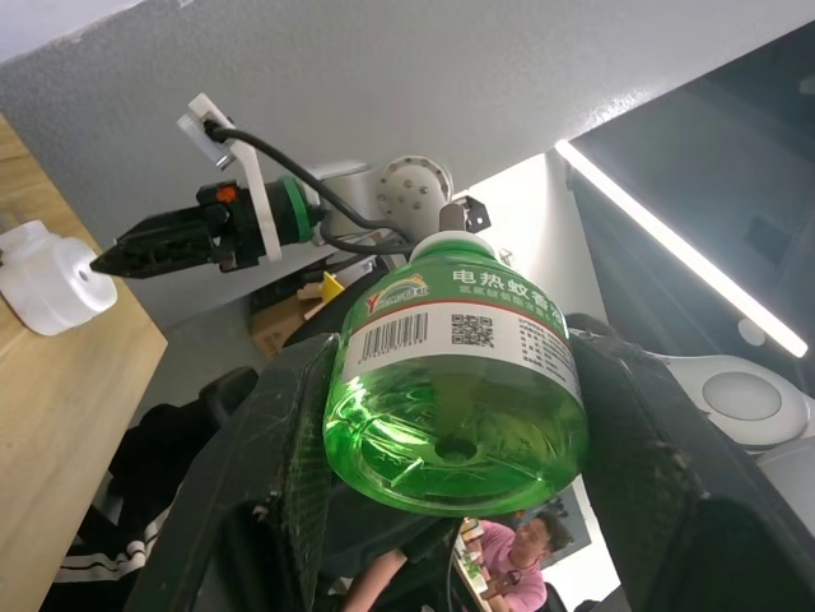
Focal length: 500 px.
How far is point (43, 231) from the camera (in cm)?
33.6
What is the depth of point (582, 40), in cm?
75.0
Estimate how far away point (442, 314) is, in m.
0.076
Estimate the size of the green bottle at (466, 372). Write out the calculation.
Real span ≈ 5.3 cm
Endpoints: (439, 514), (491, 250)
Apparent span = √((491 − 439)² + (514 − 250)²) = 269 px
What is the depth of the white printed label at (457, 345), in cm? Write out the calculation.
Real span ≈ 3.5 cm
Endpoints: (351, 336), (571, 356)
Apparent span = √((571 − 351)² + (356 − 336)²) = 221 px
Distance = focal length × real span / apparent span = 500 × 3.5 / 221 = 7.9 cm
